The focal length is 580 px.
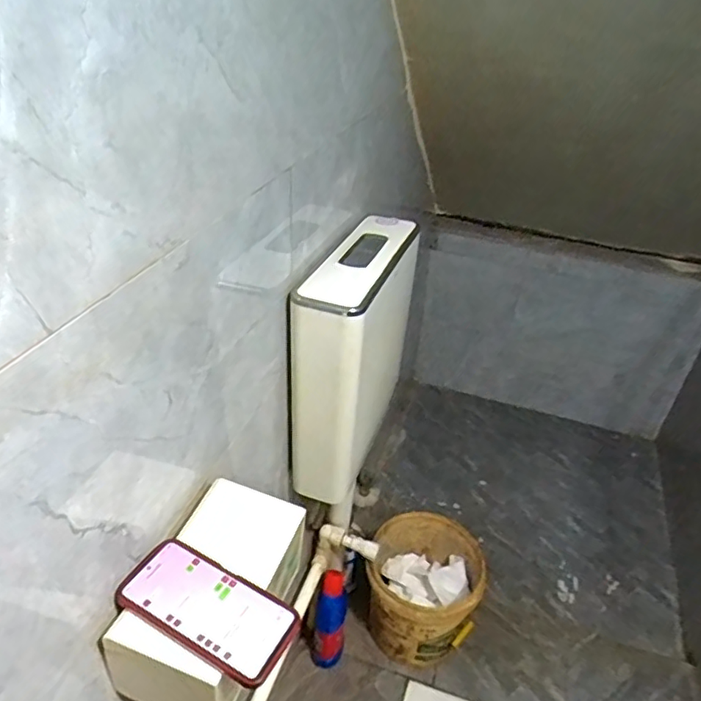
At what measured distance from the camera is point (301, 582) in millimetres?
1213

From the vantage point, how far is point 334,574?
4.077 ft

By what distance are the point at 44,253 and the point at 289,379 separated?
525mm

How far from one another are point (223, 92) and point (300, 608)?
102.1 centimetres

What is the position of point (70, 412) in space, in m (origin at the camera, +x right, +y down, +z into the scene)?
(-0.210, 0.047, 0.437)

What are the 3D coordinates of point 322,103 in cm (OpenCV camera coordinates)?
(-3.9, -33.6, 79.3)

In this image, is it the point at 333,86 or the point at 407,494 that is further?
the point at 407,494

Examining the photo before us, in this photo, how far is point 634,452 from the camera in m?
2.176

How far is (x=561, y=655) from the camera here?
141.6 cm

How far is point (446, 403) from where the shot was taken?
7.218 feet

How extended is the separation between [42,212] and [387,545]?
3.890 ft

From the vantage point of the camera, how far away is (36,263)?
37.2cm

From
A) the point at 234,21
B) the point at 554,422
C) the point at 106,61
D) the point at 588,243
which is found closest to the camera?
the point at 106,61

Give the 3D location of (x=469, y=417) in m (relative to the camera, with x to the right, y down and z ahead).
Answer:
(0.444, 0.250, 2.166)

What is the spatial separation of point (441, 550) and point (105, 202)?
4.066ft

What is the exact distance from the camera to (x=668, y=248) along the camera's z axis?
6.227ft

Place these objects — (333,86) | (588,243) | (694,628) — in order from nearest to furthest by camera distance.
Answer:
(333,86) → (694,628) → (588,243)

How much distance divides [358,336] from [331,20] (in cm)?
41.6

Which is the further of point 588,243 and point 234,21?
point 588,243

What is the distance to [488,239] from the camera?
6.351ft

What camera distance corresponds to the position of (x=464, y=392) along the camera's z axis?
2.227 m

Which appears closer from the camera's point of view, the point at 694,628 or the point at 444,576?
the point at 444,576

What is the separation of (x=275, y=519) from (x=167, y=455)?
0.150 metres
